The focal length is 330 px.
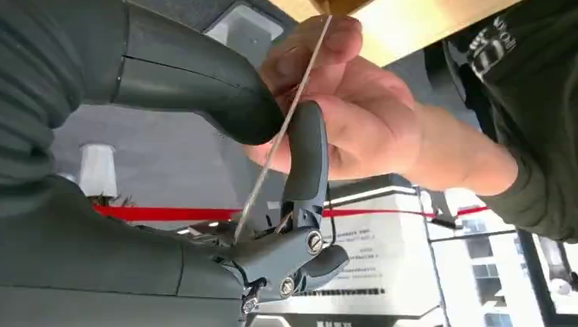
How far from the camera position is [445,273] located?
589.8 centimetres

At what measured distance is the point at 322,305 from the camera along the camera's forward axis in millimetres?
6095

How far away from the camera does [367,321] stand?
5.52 meters

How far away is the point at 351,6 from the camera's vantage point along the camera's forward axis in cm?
24.9

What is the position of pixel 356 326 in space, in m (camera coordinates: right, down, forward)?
(1.149, 2.799, 5.624)

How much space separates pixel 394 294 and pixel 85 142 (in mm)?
4874

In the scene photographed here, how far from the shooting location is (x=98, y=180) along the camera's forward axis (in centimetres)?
263.1

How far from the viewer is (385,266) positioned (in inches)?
215.19

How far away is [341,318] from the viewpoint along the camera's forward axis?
5.82 meters

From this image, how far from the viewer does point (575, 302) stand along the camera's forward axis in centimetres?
455.0

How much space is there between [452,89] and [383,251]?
5053mm

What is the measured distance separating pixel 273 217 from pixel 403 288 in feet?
15.60

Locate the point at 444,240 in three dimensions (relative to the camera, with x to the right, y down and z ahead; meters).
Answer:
(2.795, 1.384, 5.995)

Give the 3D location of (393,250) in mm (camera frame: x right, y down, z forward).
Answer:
(1704, 1425, 5451)

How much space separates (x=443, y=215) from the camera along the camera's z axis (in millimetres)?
3260
